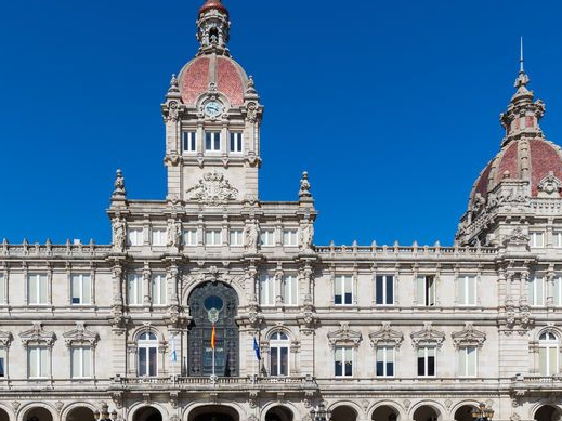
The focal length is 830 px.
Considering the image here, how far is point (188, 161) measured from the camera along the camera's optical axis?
7307 centimetres

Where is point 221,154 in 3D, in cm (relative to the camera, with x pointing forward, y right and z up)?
(7360, -529, 498)

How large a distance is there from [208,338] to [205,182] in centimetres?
1350

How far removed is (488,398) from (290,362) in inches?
668

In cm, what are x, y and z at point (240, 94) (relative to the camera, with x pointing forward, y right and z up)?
(7562, -366, 1053)

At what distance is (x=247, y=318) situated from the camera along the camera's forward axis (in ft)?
232

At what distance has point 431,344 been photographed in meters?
72.9

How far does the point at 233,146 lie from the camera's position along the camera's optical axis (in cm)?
7436

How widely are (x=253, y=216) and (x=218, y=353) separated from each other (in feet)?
39.6

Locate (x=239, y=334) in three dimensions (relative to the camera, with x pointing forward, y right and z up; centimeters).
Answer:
(7138, -354, -1062)

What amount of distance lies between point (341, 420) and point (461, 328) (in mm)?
13057

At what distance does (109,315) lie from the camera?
69565mm

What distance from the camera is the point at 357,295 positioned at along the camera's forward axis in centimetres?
7290

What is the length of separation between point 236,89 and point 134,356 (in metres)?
25.5

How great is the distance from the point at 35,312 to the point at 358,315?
2753 centimetres

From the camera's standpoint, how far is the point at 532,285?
243ft

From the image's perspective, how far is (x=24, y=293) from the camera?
2740 inches

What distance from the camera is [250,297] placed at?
70.8 metres
